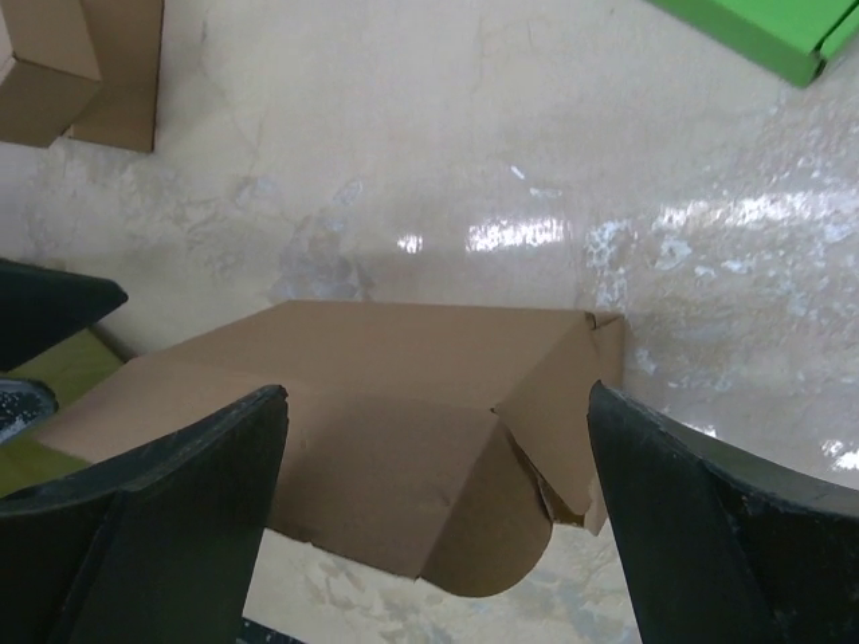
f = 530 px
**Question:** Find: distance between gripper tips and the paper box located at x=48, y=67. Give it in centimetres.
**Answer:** about 35.3 centimetres

